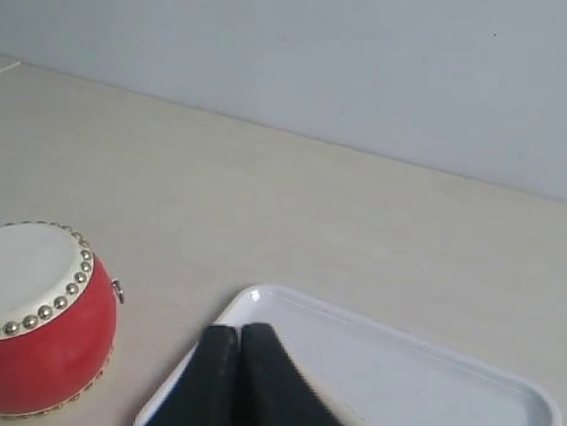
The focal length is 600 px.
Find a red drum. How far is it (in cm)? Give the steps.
Position in the image: (20, 302)
Opposite edges: (16, 225), (29, 414)
Apparent size = √((29 - 16)² + (414 - 225)²) = 189 px
Real size ≈ 14.2 cm
Depth = focal length × real size / apparent size = 600 × 14.2 / 189 = 45.1 cm
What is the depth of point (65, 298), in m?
0.42
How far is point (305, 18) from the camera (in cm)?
67.9
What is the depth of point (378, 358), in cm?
47.9
